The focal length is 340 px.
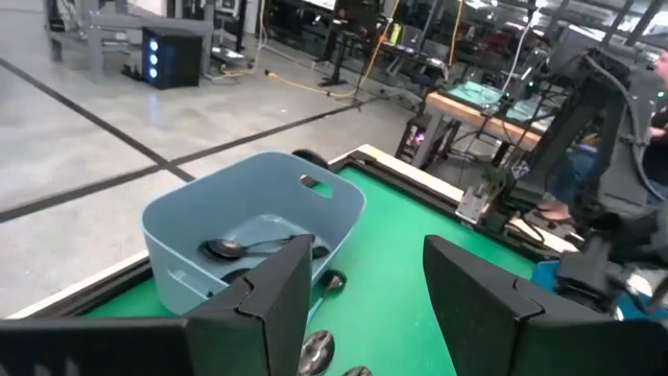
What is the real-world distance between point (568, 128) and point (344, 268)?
463 millimetres

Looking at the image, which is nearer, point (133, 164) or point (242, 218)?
point (242, 218)

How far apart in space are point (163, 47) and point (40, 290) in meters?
2.267

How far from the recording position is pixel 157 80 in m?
2.924

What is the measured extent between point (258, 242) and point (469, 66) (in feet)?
14.815

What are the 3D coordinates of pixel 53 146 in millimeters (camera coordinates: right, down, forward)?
(-1615, -253, 1902)

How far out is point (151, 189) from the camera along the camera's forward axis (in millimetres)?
1821

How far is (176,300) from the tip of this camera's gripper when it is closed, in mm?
310

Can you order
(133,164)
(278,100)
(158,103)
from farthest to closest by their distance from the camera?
(278,100) → (158,103) → (133,164)

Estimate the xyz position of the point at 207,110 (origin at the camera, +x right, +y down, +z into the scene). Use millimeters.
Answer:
(-1112, -690, 2874)

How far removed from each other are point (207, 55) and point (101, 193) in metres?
2.229

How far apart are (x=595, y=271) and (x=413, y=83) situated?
15.437 ft

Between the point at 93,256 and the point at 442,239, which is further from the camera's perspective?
the point at 93,256

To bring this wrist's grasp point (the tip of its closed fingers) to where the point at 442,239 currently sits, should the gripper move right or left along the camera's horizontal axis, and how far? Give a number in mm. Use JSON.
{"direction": "right", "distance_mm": 21}

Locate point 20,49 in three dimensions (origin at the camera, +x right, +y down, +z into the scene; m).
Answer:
(-2.697, -1.203, 2.852)

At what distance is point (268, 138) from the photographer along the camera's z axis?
108.06 inches

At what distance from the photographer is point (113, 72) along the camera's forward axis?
3001 millimetres

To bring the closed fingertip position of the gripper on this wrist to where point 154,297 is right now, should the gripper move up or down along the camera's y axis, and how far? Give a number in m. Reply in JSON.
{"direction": "down", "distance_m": 0.105}

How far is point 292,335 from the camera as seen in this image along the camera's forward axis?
80 millimetres

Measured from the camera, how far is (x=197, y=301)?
1.070 feet

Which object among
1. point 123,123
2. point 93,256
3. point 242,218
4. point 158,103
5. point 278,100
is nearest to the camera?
point 242,218

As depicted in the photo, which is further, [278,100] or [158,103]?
[278,100]

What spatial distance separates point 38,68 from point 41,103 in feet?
2.309

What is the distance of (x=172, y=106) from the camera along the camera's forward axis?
9.076 ft

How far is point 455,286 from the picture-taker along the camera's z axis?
0.274 ft

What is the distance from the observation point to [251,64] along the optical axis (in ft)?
13.768

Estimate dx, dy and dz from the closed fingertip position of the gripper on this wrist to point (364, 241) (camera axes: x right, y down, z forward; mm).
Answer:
(38, 71, 492)
